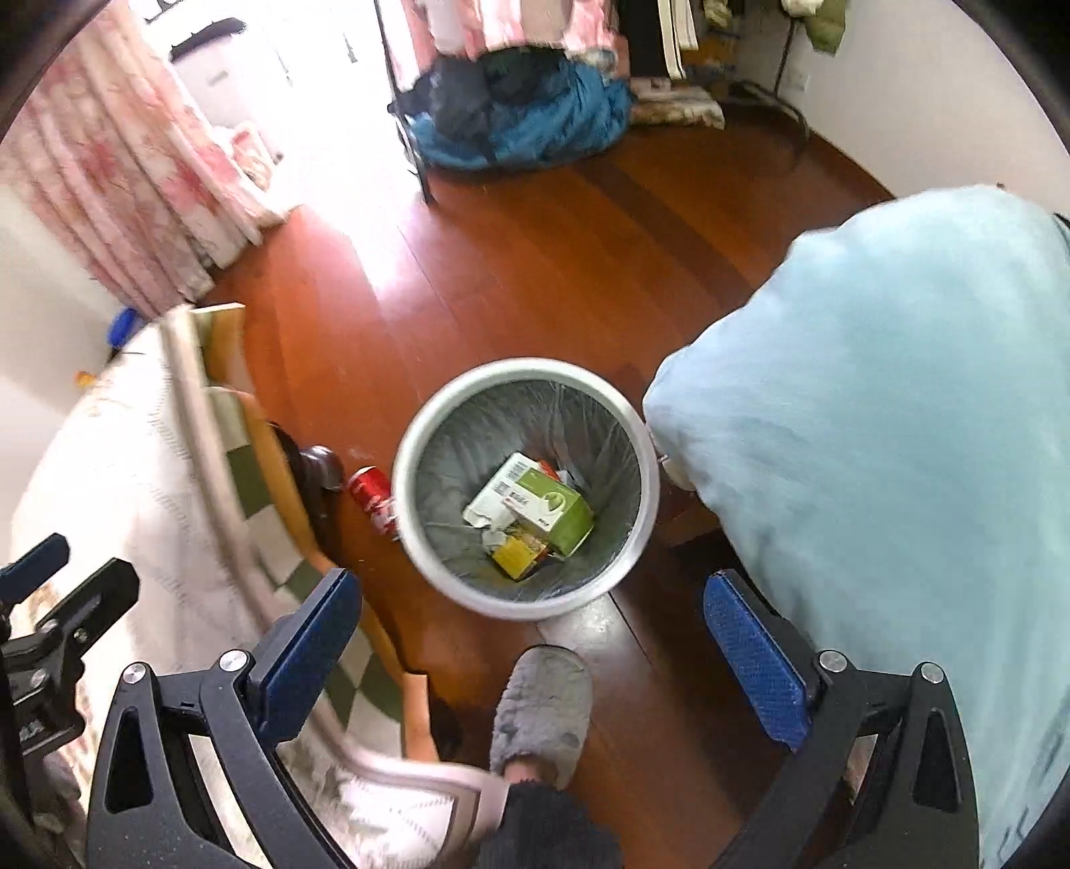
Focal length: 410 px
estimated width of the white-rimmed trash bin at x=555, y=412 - 23.3 centimetres
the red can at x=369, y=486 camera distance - 58.0 centimetres
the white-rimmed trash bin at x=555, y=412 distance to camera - 43.7 centimetres
